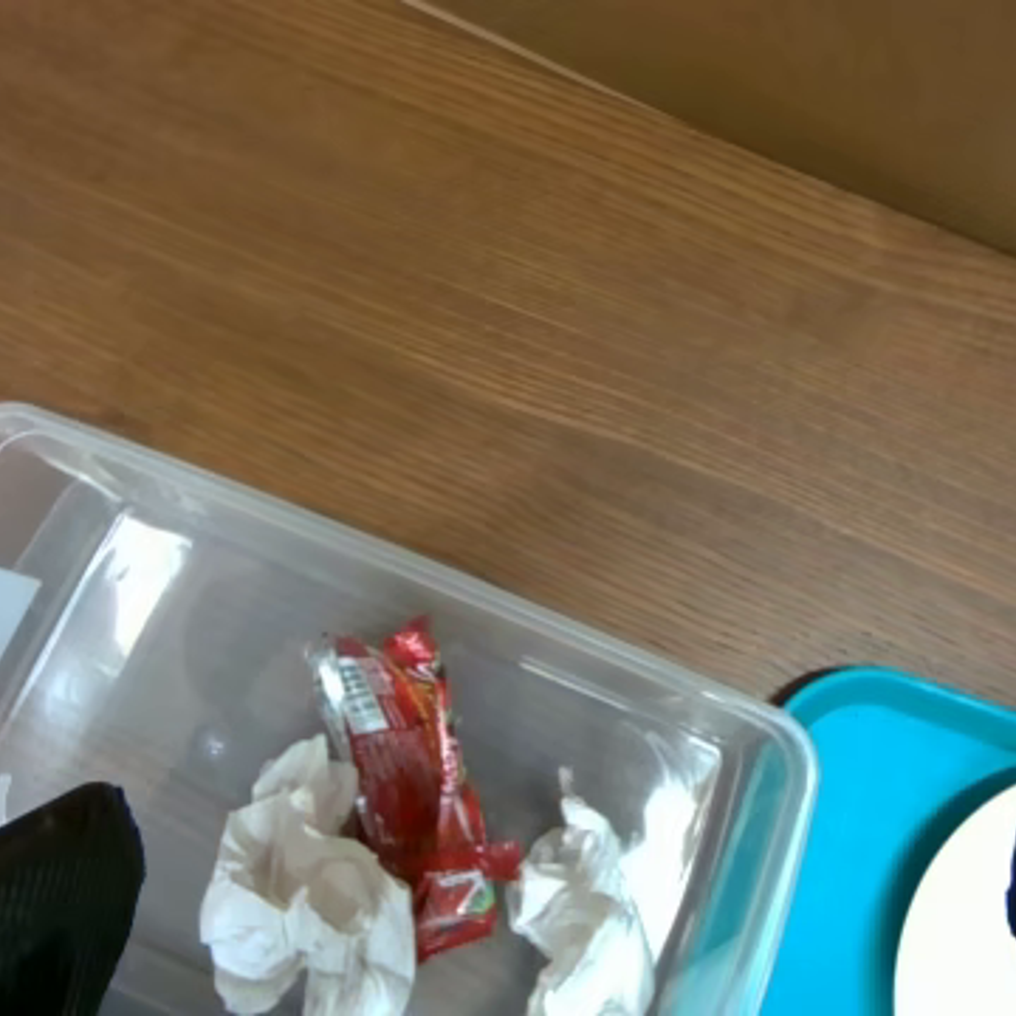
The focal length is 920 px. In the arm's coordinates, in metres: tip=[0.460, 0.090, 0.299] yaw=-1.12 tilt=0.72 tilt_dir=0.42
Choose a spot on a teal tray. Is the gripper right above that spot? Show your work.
Teal tray: at (893, 723)
Going straight down, the gripper lands at: (559, 777)
Offset right in the picture ≈ 0.143 m
Offset up in the picture ≈ 0.023 m
Picture right, in the arm's axes = (cos(yaw), sin(yaw)) = (cos(-1.12), sin(-1.12)) = (0.436, -0.900)
Picture up, in the arm's axes = (-sin(yaw), cos(yaw)) = (0.900, 0.436)
Move = offset right × picture right + offset up × picture up = 0.143 × (0.436, -0.900) + 0.023 × (0.900, 0.436) = (0.083, -0.119) m
Target = tip + move = (0.460, 0.090) + (0.083, -0.119) = (0.543, -0.029) m
Length of the move = √(0.083² + (-0.119)²) = 0.145 m
Lined up (within 0.02 m)? 0.145 ≥ 0.02, so no
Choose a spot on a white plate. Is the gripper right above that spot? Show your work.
White plate: at (966, 949)
Going straight down, the gripper lands at: (559, 777)
Offset right in the picture ≈ 0.164 m
Offset up in the picture ≈ -0.066 m
Picture right, in the arm's axes = (cos(yaw), sin(yaw)) = (cos(-1.12), sin(-1.12)) = (0.436, -0.900)
Picture up, in the arm's axes = (-sin(yaw), cos(yaw)) = (0.900, 0.436)
Move = offset right × picture right + offset up × picture up = 0.164 × (0.436, -0.900) + (-0.066) × (0.900, 0.436) = (0.012, -0.176) m
Target = tip + move = (0.460, 0.090) + (0.012, -0.176) = (0.472, -0.086) m
Length of the move = √(0.012² + (-0.176)²) = 0.176 m
Lined up (within 0.02 m)? 0.176 ≥ 0.02, so no
